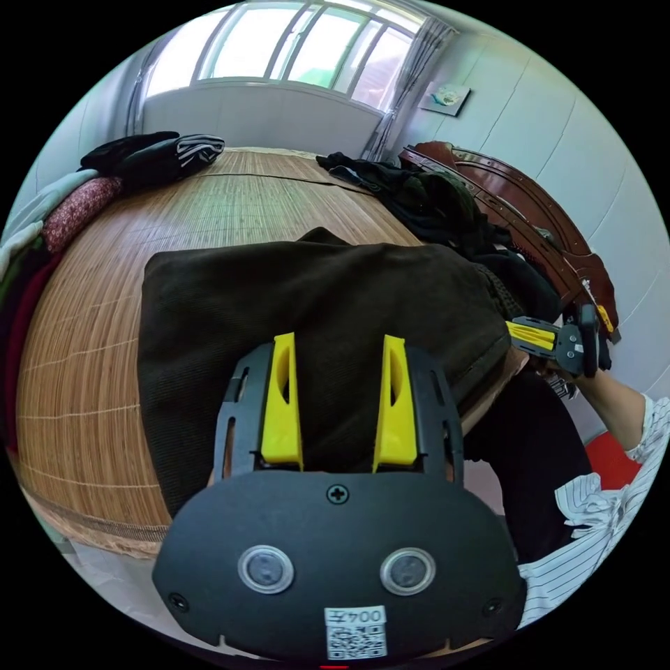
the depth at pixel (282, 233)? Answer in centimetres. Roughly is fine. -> That's 36 cm.
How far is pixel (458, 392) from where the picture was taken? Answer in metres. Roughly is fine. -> The camera is 0.21 m from pixel (458, 392).
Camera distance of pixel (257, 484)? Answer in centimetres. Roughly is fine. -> About 5 cm from the camera.
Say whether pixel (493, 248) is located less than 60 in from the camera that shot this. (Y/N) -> Y.
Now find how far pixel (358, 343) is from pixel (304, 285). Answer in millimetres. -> It comes to 94 mm.
